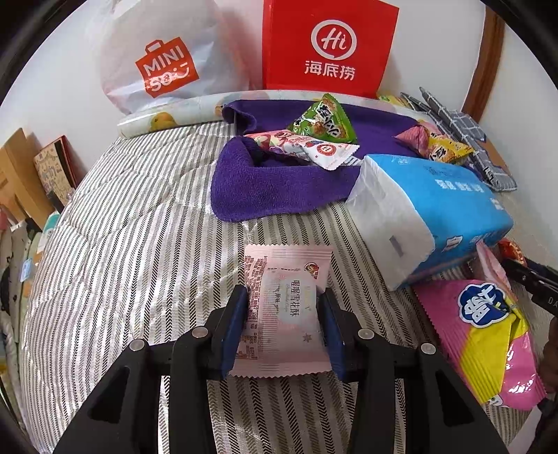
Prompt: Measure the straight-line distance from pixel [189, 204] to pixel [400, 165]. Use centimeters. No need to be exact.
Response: 17 cm

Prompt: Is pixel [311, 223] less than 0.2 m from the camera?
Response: yes

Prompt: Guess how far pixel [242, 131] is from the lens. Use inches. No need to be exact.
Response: 9 in

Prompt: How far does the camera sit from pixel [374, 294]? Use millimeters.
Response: 132 mm

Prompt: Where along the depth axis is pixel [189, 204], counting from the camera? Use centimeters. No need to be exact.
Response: 18 cm

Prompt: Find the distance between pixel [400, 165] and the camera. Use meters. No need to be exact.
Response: 0.13 m

